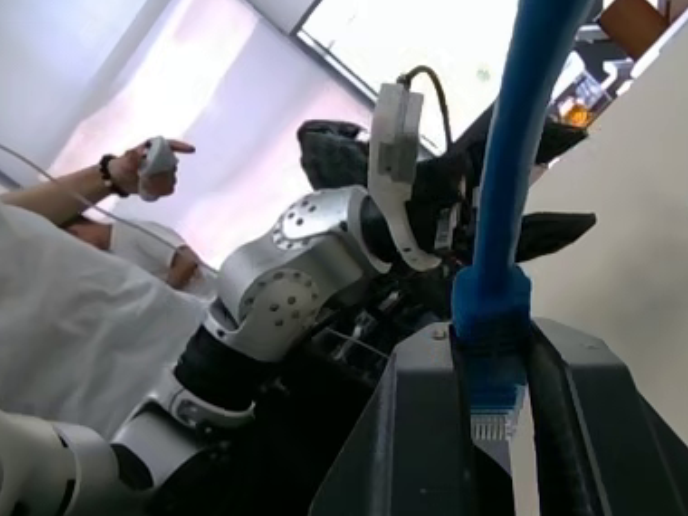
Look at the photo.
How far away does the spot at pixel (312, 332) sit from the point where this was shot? 47.2 centimetres.
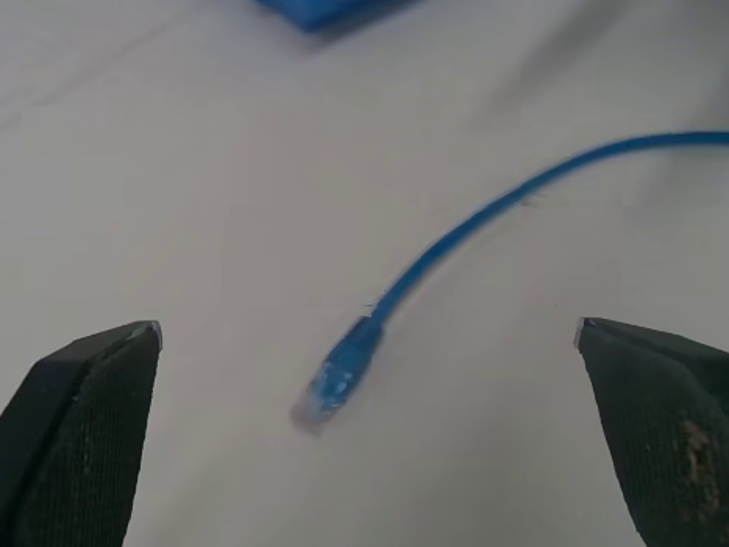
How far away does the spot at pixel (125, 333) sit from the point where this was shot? 8.9 centimetres.
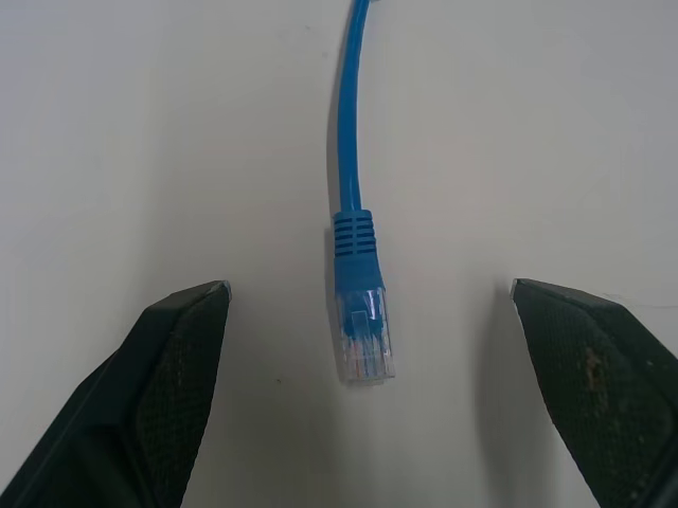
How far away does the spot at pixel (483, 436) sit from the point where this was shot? 9.4 centimetres.
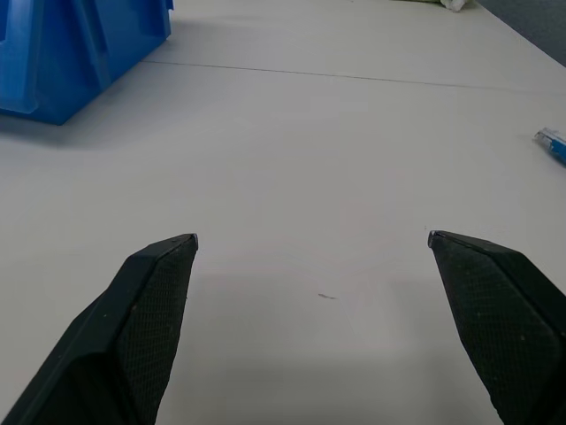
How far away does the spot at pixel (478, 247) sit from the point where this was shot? 8.1 centimetres.
